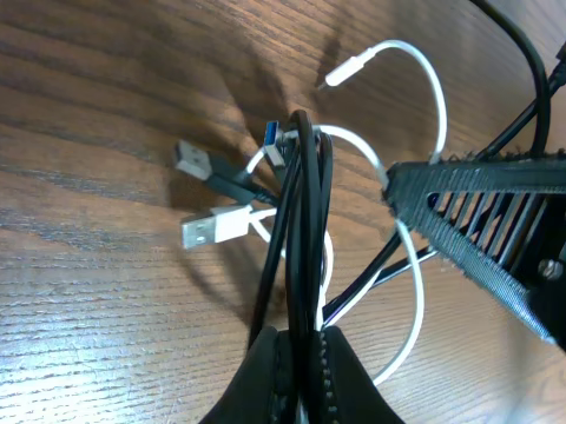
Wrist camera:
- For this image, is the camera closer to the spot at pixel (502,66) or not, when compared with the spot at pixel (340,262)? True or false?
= False.
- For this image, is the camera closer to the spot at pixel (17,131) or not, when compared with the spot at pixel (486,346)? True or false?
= True.
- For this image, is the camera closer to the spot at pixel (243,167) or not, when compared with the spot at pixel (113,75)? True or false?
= False.
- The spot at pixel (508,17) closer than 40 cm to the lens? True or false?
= True.
